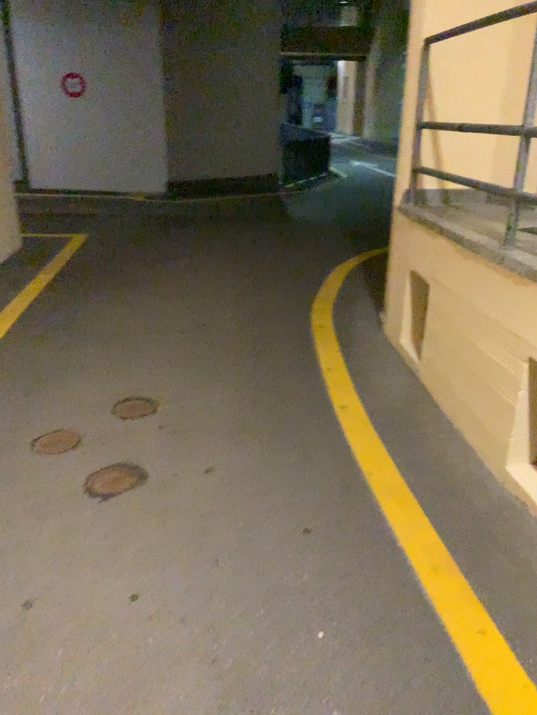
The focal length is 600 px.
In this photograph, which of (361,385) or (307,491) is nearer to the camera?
(307,491)

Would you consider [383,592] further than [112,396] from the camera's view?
No

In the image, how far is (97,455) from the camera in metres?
2.69

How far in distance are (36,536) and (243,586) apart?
80 cm

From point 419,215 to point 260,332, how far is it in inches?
53.4

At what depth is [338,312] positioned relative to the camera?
15.0ft

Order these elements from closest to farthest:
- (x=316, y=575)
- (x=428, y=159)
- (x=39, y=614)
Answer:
(x=39, y=614)
(x=316, y=575)
(x=428, y=159)

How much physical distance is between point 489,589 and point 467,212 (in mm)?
2090

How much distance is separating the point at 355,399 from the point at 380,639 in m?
1.60

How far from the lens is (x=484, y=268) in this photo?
2.63m

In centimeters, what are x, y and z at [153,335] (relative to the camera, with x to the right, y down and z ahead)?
(-79, -10, 412)

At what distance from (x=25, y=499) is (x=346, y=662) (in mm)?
1406

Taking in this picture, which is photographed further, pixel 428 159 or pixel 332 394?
pixel 428 159

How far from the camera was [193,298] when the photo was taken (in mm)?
4859

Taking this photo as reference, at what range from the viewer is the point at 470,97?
3.66 meters

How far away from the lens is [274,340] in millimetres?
4035

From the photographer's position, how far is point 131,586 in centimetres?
194

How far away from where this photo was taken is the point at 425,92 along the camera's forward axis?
3545mm

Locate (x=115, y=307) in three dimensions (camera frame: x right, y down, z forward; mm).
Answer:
(-1197, -333, 4664)

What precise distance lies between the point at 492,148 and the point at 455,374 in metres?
1.41

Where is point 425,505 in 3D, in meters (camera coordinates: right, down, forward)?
(0.63, 0.62, 2.36)

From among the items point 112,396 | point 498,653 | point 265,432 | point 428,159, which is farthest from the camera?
point 428,159

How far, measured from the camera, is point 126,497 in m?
2.40
